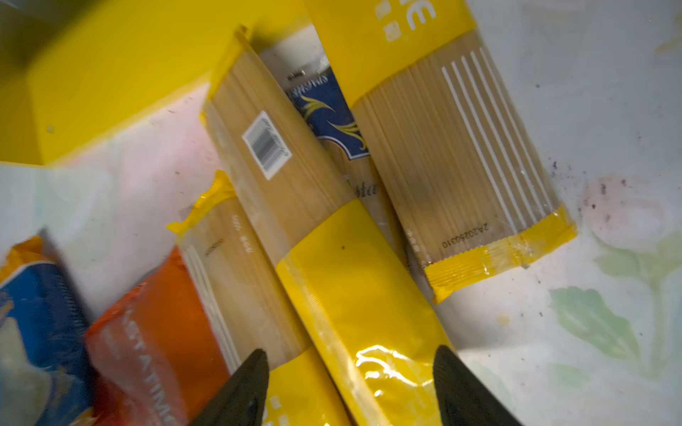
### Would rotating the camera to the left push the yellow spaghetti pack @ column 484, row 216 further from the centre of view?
yes

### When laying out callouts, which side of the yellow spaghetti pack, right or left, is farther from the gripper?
right

